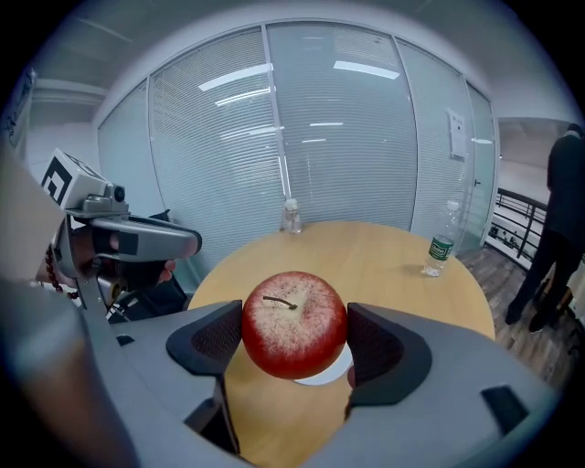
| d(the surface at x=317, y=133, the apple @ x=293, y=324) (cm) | 98.1 |
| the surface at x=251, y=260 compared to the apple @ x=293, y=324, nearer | apple @ x=293, y=324 |
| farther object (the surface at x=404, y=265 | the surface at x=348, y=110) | surface at x=348, y=110 |
